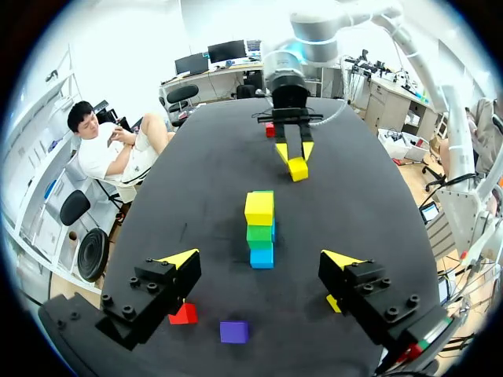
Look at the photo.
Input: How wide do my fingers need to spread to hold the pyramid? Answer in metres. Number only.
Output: 0.035
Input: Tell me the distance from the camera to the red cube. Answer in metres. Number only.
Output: 0.158
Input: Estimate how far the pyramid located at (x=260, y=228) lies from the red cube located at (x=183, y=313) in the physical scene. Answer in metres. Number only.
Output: 0.160
